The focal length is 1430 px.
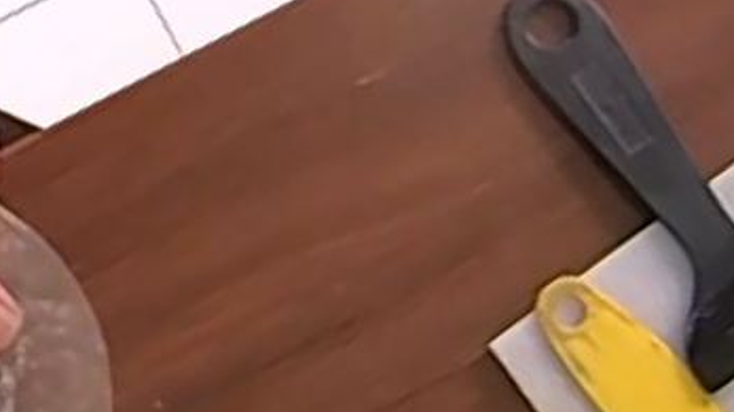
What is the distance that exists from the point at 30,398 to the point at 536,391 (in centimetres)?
14.8

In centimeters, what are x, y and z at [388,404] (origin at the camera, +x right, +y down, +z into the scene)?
(0.6, 5.9, 42.9)

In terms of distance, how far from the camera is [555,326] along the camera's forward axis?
430 mm

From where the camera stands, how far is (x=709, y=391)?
0.43 m

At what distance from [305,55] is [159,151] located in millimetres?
54

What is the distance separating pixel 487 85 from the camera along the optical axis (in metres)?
0.45

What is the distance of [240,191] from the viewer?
0.44 m

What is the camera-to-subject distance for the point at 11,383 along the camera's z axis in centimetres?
41.2

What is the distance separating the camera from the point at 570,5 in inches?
17.68

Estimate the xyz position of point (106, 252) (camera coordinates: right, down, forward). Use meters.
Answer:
(-0.079, 0.014, 0.434)

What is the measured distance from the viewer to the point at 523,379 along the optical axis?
1.410 feet

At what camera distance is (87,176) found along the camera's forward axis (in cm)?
43.9

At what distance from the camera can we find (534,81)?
447 millimetres

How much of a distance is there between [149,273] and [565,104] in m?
0.14

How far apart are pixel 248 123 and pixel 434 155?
59 mm

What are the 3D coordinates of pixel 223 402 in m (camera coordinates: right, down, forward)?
(-0.043, 0.058, 0.428)

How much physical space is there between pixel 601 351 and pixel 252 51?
5.60 inches
